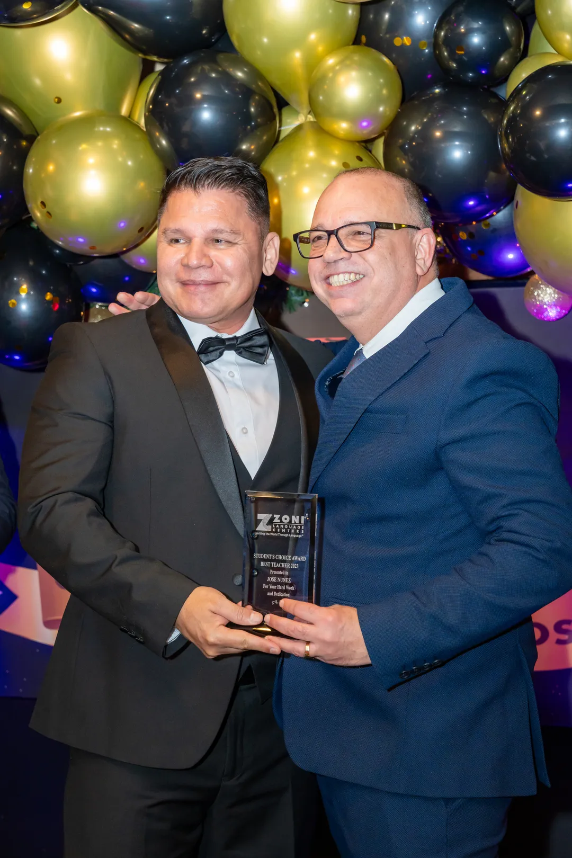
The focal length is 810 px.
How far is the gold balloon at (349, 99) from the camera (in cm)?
222.9
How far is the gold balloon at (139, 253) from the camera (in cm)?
262.1
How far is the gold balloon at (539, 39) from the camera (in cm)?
218.6
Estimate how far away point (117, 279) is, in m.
2.73
